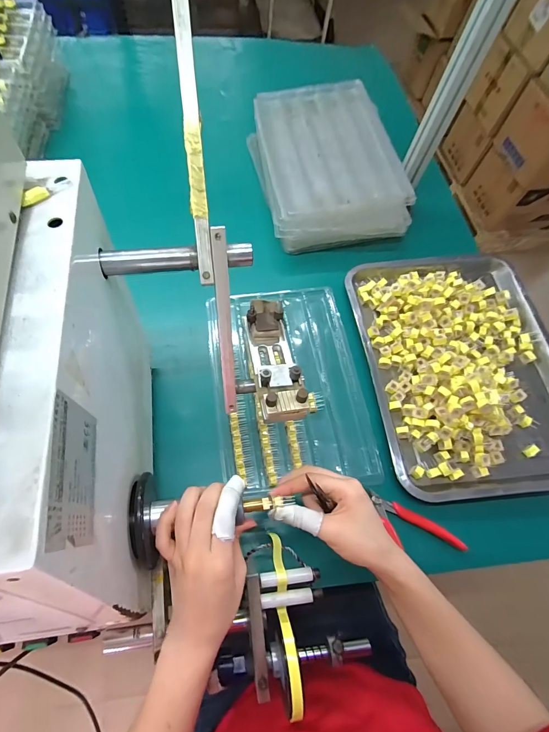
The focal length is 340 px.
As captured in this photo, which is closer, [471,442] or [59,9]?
[471,442]

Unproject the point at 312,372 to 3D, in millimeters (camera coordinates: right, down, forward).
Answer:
(52, 16, 522)

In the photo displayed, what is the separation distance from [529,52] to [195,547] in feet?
6.143

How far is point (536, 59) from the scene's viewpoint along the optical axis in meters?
1.345

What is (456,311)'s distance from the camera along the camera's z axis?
567 mm

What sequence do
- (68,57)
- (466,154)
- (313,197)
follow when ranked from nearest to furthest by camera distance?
1. (313,197)
2. (68,57)
3. (466,154)

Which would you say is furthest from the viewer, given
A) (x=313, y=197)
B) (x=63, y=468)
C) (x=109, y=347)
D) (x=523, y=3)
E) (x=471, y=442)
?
(x=523, y=3)

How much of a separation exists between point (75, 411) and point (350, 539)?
26.1cm

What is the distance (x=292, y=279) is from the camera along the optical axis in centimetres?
71.6

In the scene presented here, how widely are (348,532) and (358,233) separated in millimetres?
480

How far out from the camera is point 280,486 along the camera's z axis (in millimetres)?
331

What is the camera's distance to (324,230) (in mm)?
600

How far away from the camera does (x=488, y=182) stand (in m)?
1.588

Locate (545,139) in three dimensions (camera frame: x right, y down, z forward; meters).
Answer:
(0.908, -0.754, 1.351)

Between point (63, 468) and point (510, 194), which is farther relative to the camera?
point (510, 194)

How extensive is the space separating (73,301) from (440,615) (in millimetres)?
396

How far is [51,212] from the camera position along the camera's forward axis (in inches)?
9.01

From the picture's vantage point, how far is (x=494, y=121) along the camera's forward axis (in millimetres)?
1501

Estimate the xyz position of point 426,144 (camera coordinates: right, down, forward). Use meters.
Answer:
(0.228, -0.337, 0.592)

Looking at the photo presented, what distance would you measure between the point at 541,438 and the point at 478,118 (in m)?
1.579

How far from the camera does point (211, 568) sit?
0.266 metres

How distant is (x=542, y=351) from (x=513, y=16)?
59.71 inches

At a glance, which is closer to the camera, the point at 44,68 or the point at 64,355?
the point at 64,355
